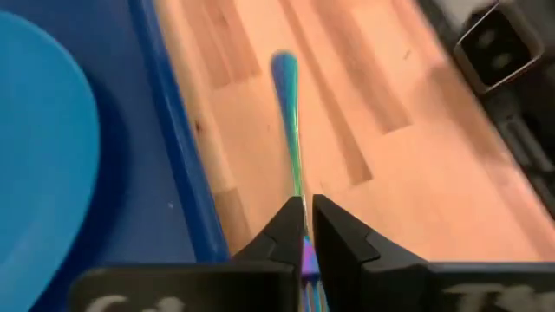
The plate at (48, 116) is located 17.9 centimeters from the end effector's fingertips.
